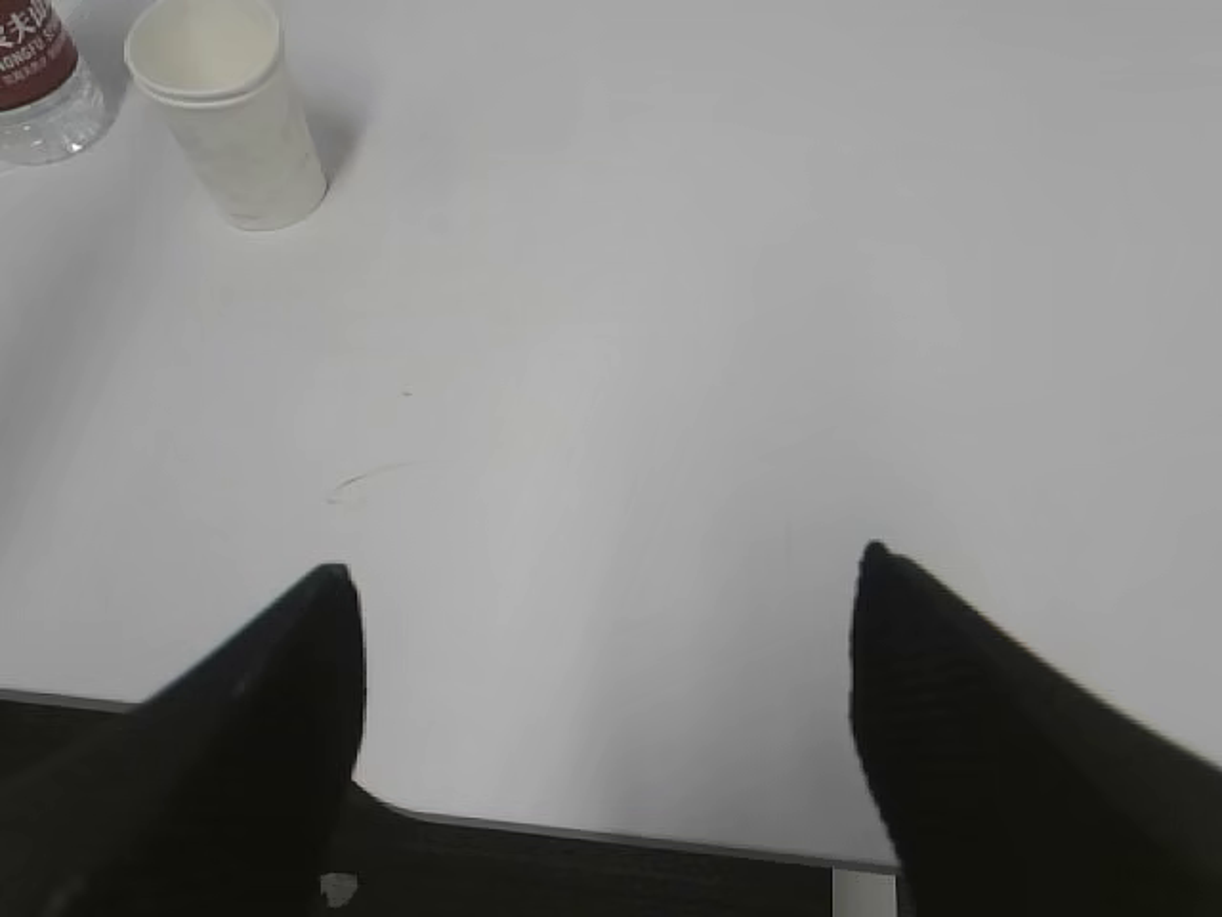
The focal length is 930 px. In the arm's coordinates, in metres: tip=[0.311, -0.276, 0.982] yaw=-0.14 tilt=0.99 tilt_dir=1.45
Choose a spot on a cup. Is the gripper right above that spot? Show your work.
Cup: pixel (226, 113)
Going straight down, the gripper lands at: (616, 858)
Gap right in the image ≈ -0.155 m
Gap up in the image ≈ 0.278 m
Image right, in the arm's axes = (cos(yaw), sin(yaw)) = (cos(-0.14), sin(-0.14)) = (0.990, -0.140)
Image up, in the arm's axes = (-sin(yaw), cos(yaw)) = (0.140, 0.990)
Move = gap right × image right + gap up × image up = -0.155 × (0.990, -0.140) + 0.278 × (0.140, 0.990) = (-0.115, 0.297) m
Target = tip + move = (0.311, -0.276) + (-0.115, 0.297) = (0.196, 0.021) m
Length of the move = √((-0.115)² + 0.297²) = 0.318 m
Lined up (within 0.02 m)? 0.318 ≥ 0.02, so no
